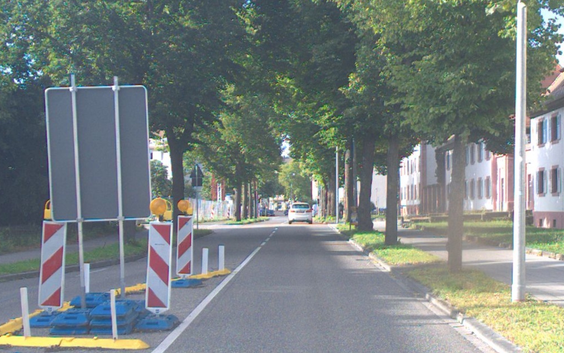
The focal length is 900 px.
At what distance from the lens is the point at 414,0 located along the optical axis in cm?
1534

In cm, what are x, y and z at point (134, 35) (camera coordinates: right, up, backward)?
(-446, 408, -2811)

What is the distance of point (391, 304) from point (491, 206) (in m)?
59.3

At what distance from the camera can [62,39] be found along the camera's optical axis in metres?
30.8

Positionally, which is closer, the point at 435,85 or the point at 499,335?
the point at 499,335

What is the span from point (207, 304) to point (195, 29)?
56.3 ft

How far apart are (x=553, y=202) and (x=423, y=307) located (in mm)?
42685

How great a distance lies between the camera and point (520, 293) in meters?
12.9

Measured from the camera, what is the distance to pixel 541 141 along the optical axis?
56.5 meters

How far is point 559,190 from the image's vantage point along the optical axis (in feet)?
171

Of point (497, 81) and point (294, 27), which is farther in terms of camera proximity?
point (294, 27)

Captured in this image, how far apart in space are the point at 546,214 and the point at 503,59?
40496 millimetres

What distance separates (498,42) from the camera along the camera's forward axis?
52.5 ft

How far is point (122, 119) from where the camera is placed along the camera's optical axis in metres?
11.5

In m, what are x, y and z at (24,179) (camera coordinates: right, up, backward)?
(-10.77, -0.13, -39.03)

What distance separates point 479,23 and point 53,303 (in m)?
8.86

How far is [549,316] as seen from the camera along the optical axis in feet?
35.4

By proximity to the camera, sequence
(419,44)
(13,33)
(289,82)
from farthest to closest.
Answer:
(289,82) → (13,33) → (419,44)

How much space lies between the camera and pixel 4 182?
3982cm

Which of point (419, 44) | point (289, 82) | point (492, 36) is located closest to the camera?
point (492, 36)

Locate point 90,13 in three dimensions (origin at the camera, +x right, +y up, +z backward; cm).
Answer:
(-530, 431, -2579)

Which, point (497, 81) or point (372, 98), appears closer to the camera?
point (497, 81)

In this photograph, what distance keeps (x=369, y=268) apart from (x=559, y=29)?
7.62 meters
